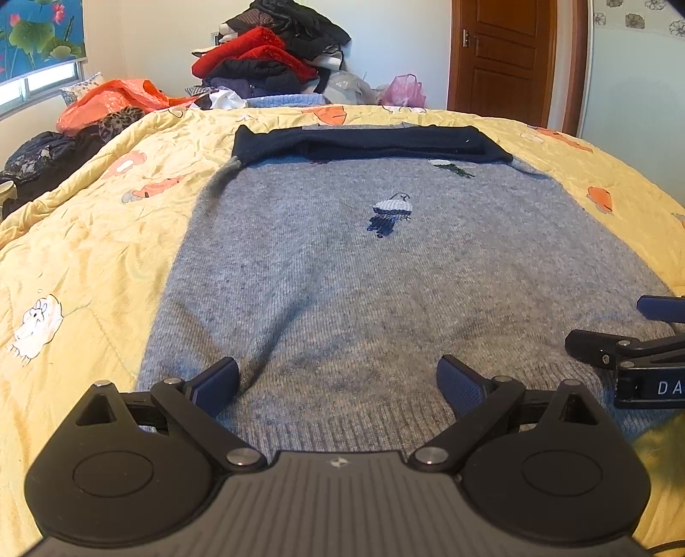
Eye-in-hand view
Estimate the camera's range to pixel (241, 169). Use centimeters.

The camera is 35.0 cm from pixel (241, 169).

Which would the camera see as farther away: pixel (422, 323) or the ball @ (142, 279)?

I don't see a ball.

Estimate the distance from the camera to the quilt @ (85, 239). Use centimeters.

The camera is 25.2 cm from the quilt @ (85, 239).

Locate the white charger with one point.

I'd need a view that shows the white charger, and this one doesn't.

